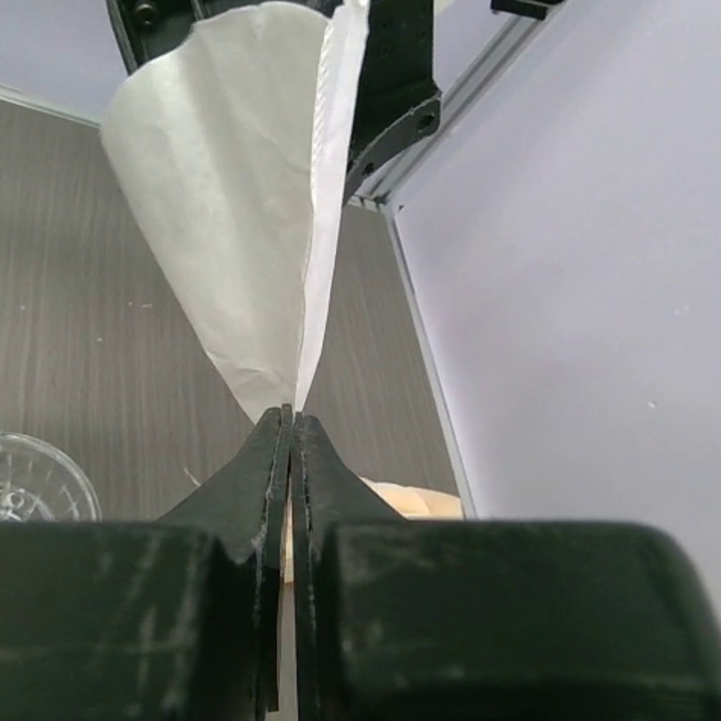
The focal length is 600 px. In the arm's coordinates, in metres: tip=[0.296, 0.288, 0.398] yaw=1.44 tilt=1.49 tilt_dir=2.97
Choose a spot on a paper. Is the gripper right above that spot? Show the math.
Paper: pixel (225, 136)
Spot straight below the gripper: (30, 643)
Gap right in the picture ≈ -0.034 m (measured parallel to the ground, though from here the point appears right of the landing spot)
Gap up in the picture ≈ 0.066 m
Picture right, in the arm's axes = (cos(yaw), sin(yaw)) = (cos(1.44), sin(1.44)) = (0.130, 0.991)
Picture up, in the arm's axes = (-sin(yaw), cos(yaw)) = (-0.991, 0.130)
Move = gap right × picture right + gap up × picture up = -0.034 × (0.130, 0.991) + 0.066 × (-0.991, 0.130) = (-0.070, -0.025) m
Goal = tip + move = (0.296, 0.288) + (-0.070, -0.025) = (0.226, 0.263) m
Length of the move = √((-0.070)² + (-0.025)²) = 0.074 m
Lined up (within 0.02 m)? 0.074 ≥ 0.02, so no
